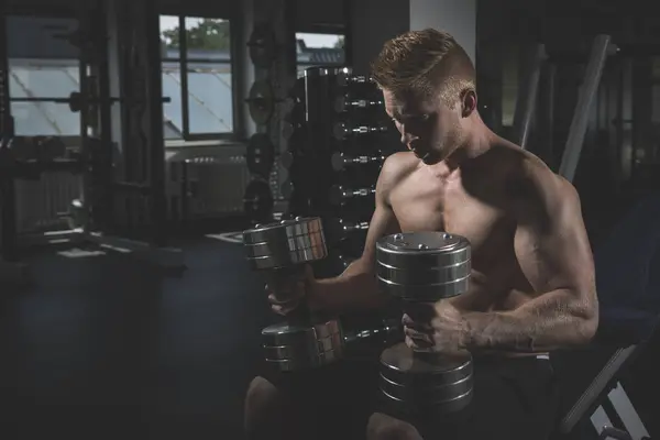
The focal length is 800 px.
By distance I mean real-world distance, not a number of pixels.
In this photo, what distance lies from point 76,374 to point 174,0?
13.5ft

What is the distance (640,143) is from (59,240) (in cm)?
378

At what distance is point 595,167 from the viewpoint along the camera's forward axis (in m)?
4.14

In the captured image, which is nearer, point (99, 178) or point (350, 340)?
point (350, 340)

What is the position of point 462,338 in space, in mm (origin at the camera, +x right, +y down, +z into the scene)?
(156, 139, 943)

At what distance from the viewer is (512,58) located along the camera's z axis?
2373mm

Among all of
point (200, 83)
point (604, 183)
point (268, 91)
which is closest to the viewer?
point (604, 183)

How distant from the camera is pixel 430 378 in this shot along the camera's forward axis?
0.92 m

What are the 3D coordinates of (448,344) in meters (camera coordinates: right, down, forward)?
(0.14, 0.14, 0.93)

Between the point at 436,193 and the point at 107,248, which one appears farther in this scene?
the point at 107,248

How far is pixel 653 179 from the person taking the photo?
3926 mm

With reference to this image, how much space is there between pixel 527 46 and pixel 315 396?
4.48ft

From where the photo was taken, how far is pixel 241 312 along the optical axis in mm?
3555

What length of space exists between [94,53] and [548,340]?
4.75m

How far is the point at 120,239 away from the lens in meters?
5.27

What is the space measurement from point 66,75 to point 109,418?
4.56 meters

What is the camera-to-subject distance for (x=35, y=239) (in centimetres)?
543

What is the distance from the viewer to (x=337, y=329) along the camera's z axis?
1158mm

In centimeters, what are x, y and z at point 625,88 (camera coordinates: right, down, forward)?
(157, -70, 424)

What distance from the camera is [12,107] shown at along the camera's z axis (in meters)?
5.95

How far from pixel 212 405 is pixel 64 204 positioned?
390cm

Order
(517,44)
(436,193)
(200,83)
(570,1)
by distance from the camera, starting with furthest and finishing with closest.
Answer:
1. (200,83)
2. (570,1)
3. (517,44)
4. (436,193)

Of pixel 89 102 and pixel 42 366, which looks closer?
pixel 42 366
